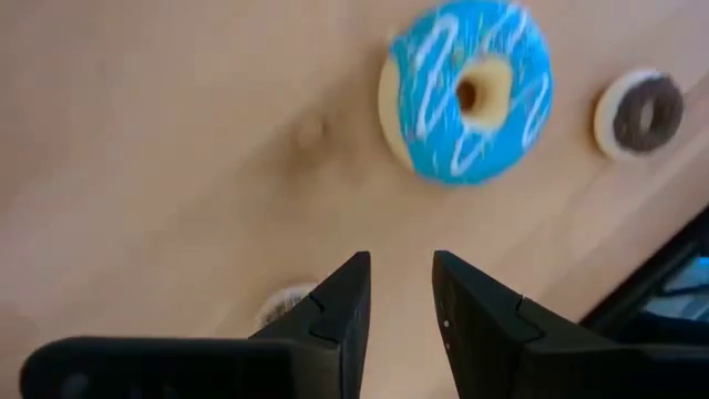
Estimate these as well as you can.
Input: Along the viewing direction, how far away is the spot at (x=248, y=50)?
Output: around 15.6 centimeters
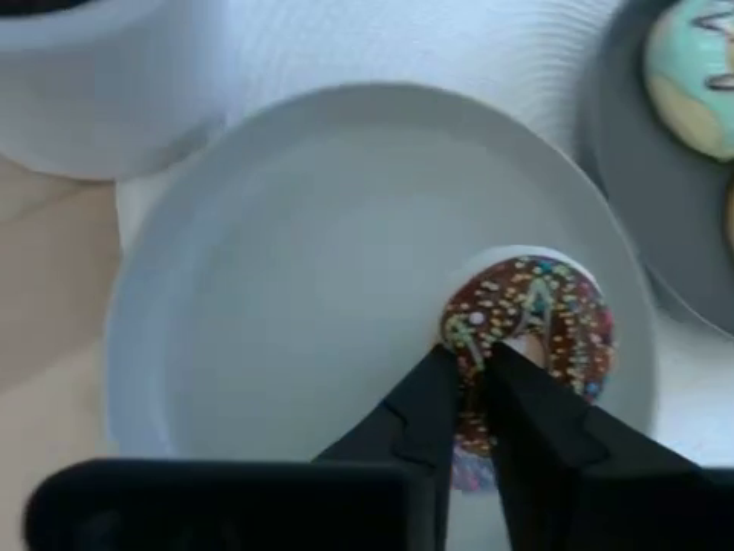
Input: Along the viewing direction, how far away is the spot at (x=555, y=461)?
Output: around 5.8 centimeters
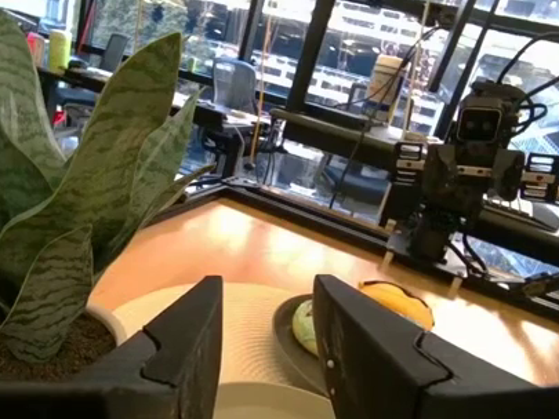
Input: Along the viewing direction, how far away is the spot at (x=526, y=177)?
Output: around 58.6 centimeters
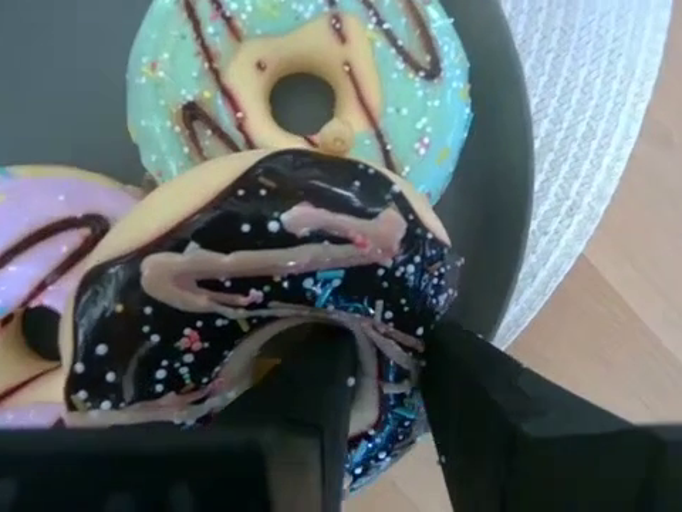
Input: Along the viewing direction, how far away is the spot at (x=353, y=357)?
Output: around 9.3 centimeters
